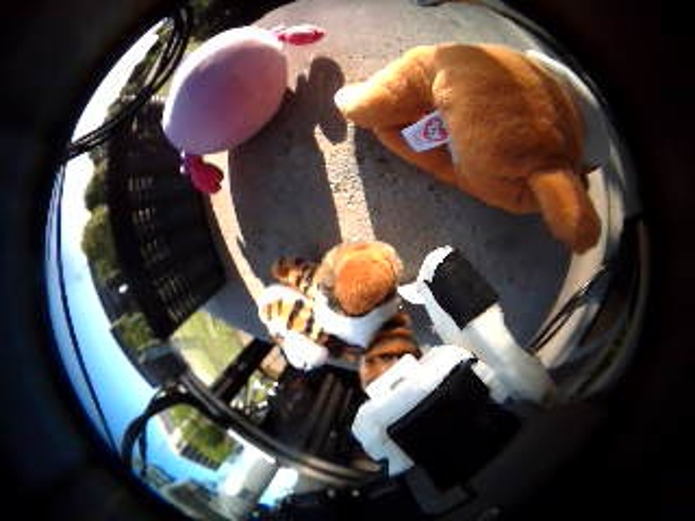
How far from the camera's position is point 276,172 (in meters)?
0.139

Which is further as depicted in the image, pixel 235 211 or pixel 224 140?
pixel 235 211

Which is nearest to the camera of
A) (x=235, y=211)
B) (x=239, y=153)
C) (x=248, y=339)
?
(x=239, y=153)

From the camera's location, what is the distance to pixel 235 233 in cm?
18.7

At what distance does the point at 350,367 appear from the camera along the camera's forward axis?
0.241 metres

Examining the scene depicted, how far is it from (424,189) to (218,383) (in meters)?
0.519

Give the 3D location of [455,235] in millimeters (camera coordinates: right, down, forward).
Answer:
(86, -16, 115)

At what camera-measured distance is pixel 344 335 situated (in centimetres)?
11.0

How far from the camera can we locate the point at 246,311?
0.263m

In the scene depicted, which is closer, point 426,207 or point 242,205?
point 426,207

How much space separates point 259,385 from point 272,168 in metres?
0.741

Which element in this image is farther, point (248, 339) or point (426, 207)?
point (248, 339)

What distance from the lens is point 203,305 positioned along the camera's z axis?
19.4 centimetres

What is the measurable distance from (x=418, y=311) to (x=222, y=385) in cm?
44.5

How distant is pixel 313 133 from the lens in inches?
4.55

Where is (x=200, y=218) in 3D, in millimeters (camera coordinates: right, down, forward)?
(-209, -54, 184)

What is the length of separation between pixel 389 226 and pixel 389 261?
0.065 metres

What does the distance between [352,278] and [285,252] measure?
0.129m

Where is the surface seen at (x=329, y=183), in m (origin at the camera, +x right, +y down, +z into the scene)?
(-0.014, -0.060, 0.129)

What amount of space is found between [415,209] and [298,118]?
0.415 feet

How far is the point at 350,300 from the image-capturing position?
0.065 metres

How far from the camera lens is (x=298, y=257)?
0.169 m

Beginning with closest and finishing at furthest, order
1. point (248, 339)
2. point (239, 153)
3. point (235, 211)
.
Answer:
point (239, 153) → point (235, 211) → point (248, 339)
